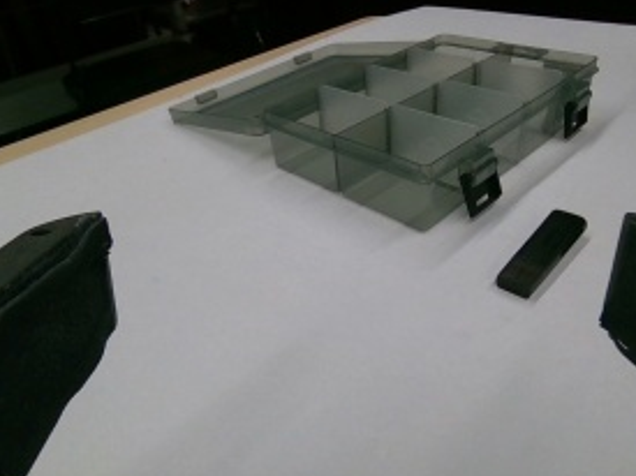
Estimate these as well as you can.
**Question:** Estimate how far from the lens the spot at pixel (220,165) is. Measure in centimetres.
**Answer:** Approximately 35.6cm.

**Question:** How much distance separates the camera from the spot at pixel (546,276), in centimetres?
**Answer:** Approximately 23.0cm.

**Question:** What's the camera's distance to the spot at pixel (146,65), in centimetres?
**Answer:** Approximately 141.1cm.

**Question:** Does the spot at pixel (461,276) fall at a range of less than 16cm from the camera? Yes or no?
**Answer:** No.

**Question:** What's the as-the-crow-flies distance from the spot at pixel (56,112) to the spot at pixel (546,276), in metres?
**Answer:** Approximately 1.548m.

